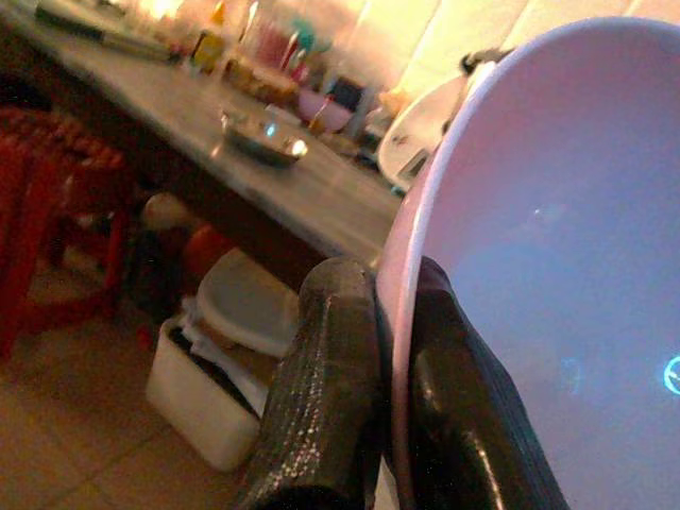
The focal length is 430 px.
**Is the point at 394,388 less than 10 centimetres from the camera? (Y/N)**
Y

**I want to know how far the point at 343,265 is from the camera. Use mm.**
The range from the camera to the point at 343,265 is 80 millimetres.

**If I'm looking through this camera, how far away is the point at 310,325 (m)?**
The z-distance from the camera to the point at 310,325 is 0.066 metres.

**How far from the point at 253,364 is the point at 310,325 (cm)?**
The actual distance between the point at 310,325 and the point at 253,364 is close to 85.3 centimetres.

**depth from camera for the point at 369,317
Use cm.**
The camera is separated from the point at 369,317 by 6.7 centimetres.

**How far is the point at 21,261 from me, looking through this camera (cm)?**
The point at 21,261 sits 83.1 centimetres from the camera.

